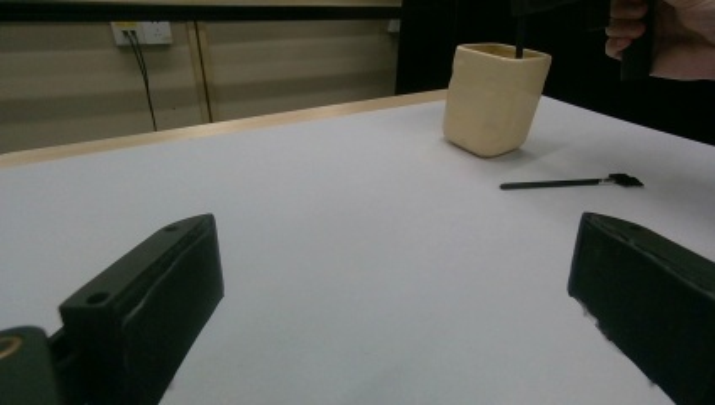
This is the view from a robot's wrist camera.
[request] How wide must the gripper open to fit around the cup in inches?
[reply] 3.8
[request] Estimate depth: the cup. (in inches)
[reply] 14.5
